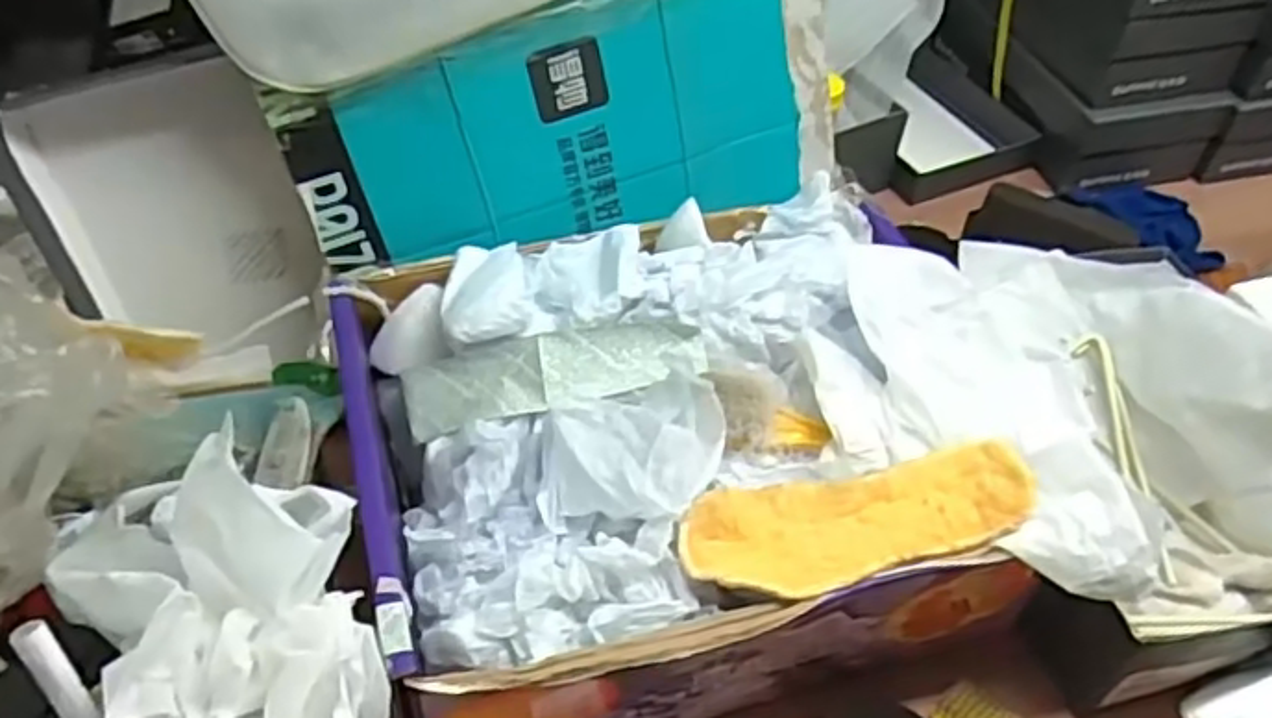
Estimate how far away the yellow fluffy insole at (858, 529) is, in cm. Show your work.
Edges: (678, 556), (1036, 490)
True span ≈ 20.3 cm
Span in pixels = √((1036 - 678)² + (556 - 490)²) = 364 px
Focal length ≈ 1040 px
Depth = focal length × true span / span in pixels = 1040 × 20.3 / 364 = 58.0 cm
